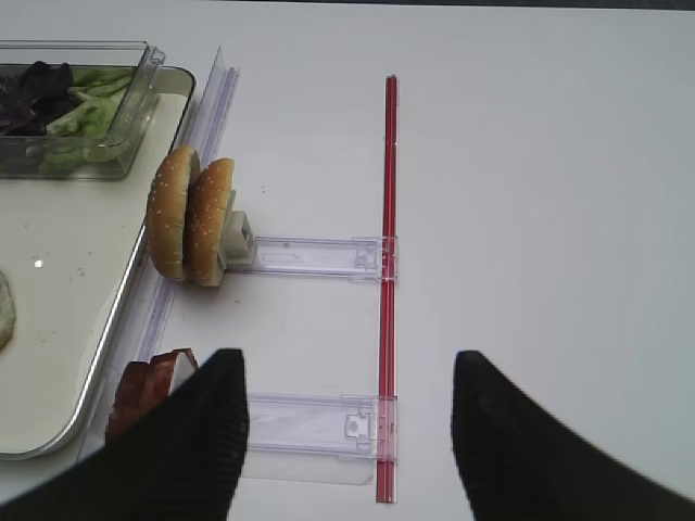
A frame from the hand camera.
Prompt: For someone looking through this camera's viewfinder, is the tray @ [68, 232] on their left or right?
(A) left
(B) right
Response: A

Prompt: What sign is the tray @ [68, 232]'s horizontal offset from centre if rightward counts as positive, negative or positive?
(A) negative
(B) positive
Response: A

Prompt: Between saying the sesame bun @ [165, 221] is on the photo's right and saying it is on the photo's left, which is accurate, the second or the first?
(A) the second
(B) the first
Response: A

Prompt: With the gripper at the image centre, which of its sides is less likely to bump the sesame bun, left or right?
(A) right
(B) left
Response: A

